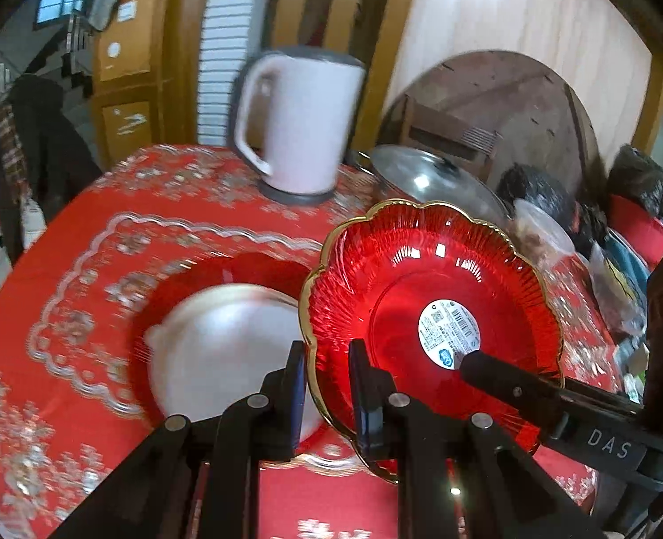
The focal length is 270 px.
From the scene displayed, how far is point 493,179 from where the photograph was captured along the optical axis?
37.26 inches

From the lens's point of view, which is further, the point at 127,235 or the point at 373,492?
the point at 127,235

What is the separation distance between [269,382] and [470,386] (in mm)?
110

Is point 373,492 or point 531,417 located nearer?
point 531,417

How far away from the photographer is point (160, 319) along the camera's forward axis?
0.197 meters

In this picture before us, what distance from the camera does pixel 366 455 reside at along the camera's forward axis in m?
0.064

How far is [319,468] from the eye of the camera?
0.183 metres

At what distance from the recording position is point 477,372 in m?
0.119

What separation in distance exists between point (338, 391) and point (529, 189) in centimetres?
86.5

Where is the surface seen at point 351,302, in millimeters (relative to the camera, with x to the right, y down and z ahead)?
(11, 17, 145)

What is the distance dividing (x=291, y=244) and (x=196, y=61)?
918mm

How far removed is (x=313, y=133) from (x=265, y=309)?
267mm

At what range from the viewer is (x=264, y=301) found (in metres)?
0.233

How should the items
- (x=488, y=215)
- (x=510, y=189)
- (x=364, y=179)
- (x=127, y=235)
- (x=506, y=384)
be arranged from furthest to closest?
(x=510, y=189) > (x=364, y=179) > (x=488, y=215) > (x=127, y=235) > (x=506, y=384)

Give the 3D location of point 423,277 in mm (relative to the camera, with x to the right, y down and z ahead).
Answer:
(58, 5, 166)

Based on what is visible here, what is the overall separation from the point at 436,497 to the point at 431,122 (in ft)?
3.159

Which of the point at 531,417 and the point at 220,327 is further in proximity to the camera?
the point at 220,327

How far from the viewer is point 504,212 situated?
1.385ft

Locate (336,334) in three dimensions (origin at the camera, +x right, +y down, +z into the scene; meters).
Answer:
(0.002, 0.032, 0.132)

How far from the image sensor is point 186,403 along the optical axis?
15.8 centimetres

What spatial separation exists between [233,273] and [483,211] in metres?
0.437

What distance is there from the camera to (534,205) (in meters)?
0.485

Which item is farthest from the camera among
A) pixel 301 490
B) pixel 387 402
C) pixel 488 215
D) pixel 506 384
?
pixel 488 215
